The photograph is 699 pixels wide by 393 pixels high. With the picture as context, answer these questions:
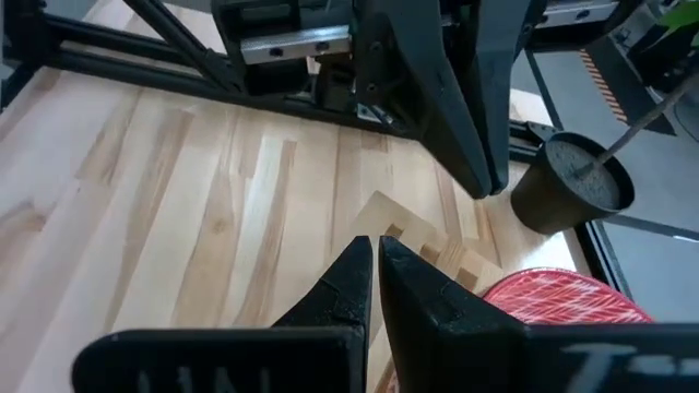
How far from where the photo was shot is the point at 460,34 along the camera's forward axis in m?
0.13

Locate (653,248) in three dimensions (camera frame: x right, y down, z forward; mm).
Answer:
(1500, 252, 1728)

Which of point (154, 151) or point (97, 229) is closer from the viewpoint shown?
point (97, 229)

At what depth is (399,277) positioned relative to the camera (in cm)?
7.8

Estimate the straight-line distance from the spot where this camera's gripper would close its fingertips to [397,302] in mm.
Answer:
29

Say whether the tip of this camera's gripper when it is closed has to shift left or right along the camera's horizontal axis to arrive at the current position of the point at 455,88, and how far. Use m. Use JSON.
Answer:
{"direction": "right", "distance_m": 0.029}

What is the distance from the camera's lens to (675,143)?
2.30m

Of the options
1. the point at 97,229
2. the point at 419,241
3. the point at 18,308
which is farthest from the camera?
the point at 97,229

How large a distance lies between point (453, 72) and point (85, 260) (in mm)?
356

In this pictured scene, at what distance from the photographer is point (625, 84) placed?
2.56m

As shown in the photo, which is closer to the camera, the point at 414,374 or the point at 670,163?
the point at 414,374

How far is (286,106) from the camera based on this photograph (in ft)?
1.58

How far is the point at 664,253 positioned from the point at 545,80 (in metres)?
1.25

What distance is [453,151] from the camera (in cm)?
12.9

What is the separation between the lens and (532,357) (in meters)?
0.04

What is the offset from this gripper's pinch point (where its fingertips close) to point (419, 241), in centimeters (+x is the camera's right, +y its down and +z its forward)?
(3.6, 1.0, 11.9)

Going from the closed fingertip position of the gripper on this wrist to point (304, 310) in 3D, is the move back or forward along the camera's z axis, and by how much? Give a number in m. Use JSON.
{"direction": "back", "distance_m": 0.045}

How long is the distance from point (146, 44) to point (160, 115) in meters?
0.11

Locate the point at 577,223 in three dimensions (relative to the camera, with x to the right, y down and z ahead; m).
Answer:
(0.286, 0.033, 0.440)

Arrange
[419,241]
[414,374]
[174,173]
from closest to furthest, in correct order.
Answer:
[414,374] → [419,241] → [174,173]

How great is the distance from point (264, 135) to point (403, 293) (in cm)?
41.5

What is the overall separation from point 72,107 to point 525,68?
2.60 meters

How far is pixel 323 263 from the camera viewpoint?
0.39 meters

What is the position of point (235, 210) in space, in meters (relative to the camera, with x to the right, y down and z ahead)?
(-0.122, 0.015, 0.394)

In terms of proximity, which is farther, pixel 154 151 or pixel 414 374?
pixel 154 151

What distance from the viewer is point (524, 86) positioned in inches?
88.21

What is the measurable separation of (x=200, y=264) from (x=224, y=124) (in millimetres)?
190
